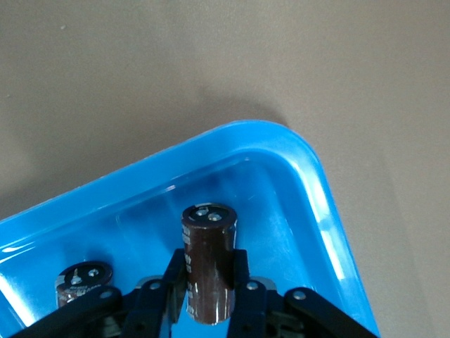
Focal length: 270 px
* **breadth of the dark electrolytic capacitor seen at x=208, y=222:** 24 mm
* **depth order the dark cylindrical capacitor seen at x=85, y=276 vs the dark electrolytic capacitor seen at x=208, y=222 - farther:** The dark cylindrical capacitor
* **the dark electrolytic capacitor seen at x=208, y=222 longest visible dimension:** 66 mm
